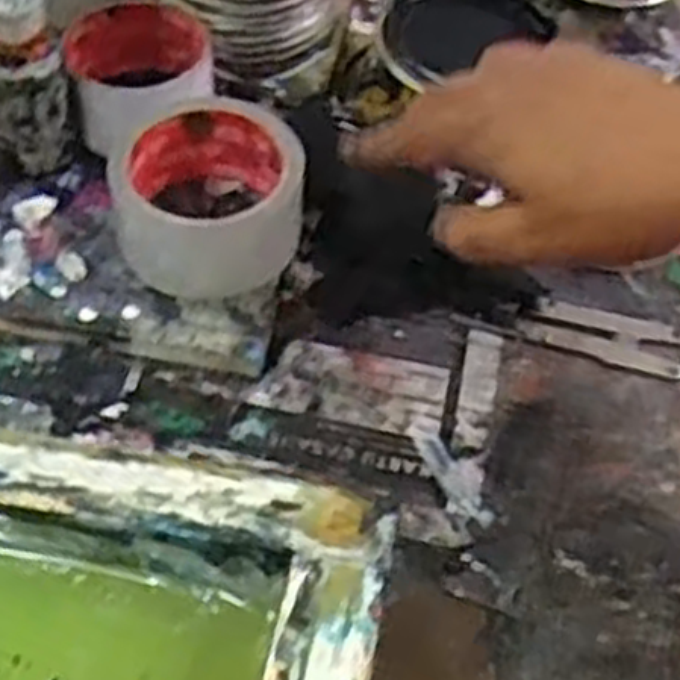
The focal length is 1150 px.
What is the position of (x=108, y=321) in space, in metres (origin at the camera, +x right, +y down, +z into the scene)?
(-0.113, -0.009, 0.553)

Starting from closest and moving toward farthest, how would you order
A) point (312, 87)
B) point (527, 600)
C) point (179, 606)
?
1. point (179, 606)
2. point (527, 600)
3. point (312, 87)

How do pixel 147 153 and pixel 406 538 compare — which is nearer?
pixel 406 538

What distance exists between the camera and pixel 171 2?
0.626 m

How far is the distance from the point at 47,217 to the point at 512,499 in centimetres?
27.5

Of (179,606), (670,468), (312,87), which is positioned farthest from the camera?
(312,87)

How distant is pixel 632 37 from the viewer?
2.430 ft

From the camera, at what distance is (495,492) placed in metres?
0.526

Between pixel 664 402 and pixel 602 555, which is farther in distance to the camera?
pixel 664 402

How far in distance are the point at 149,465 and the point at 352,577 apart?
3.51 inches

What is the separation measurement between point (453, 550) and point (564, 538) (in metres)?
0.048

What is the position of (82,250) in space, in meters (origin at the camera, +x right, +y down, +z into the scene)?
(-0.132, -0.046, 0.578)

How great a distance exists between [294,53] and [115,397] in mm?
237

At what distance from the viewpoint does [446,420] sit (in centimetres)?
54.8

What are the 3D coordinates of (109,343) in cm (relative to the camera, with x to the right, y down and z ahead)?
(-11.2, 0.2, 55.2)

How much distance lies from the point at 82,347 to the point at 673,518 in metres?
0.284

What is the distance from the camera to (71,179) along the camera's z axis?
1.982ft

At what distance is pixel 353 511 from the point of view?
42.3cm

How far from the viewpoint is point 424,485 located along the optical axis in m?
0.527

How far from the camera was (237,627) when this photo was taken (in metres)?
0.433

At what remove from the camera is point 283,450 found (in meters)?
0.531

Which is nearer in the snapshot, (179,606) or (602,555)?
(179,606)

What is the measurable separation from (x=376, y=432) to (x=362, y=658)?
0.541 feet
